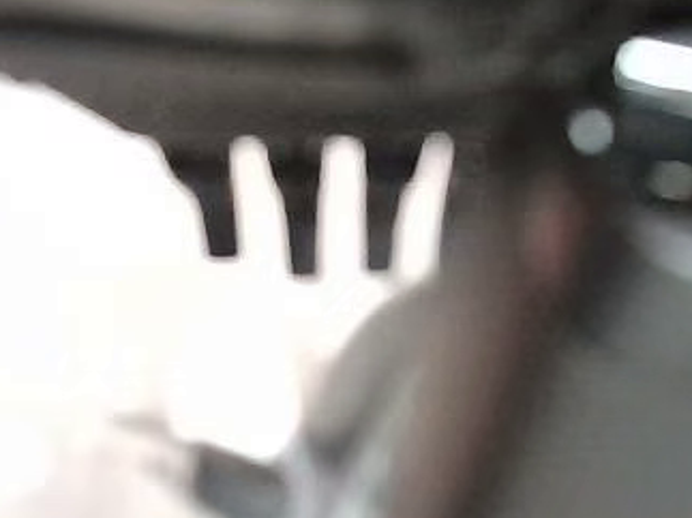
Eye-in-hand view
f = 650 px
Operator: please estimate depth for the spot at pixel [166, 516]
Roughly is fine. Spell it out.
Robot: twelve centimetres
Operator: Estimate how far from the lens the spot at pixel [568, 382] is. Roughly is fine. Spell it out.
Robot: five centimetres
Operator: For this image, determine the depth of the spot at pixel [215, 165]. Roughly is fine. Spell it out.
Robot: fourteen centimetres
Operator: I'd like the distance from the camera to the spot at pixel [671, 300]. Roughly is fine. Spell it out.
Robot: five centimetres
